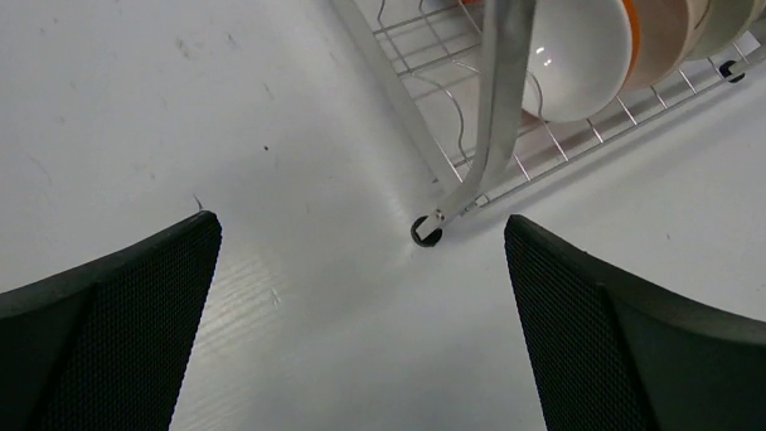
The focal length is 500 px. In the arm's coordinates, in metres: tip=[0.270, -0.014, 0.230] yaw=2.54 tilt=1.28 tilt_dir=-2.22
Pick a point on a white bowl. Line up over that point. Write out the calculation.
White bowl: at (578, 63)
Where the gripper would land: (321, 308)
Gap right in the picture ≈ 0.169 m
Gap up in the picture ≈ 0.166 m
Picture right, in the arm's axes = (cos(yaw), sin(yaw)) = (cos(2.54), sin(2.54)) = (-0.824, 0.566)
Picture up, in the arm's axes = (-sin(yaw), cos(yaw)) = (-0.566, -0.824)
Move = gap right × picture right + gap up × picture up = 0.169 × (-0.824, 0.566) + 0.166 × (-0.566, -0.824) = (-0.233, -0.041) m
Goal = tip + move = (0.270, -0.014) + (-0.233, -0.041) = (0.037, -0.055) m
Distance to move = √((-0.233)² + (-0.041)²) = 0.237 m
Already lined up (within 0.02 m)? 0.237 ≥ 0.02, so no
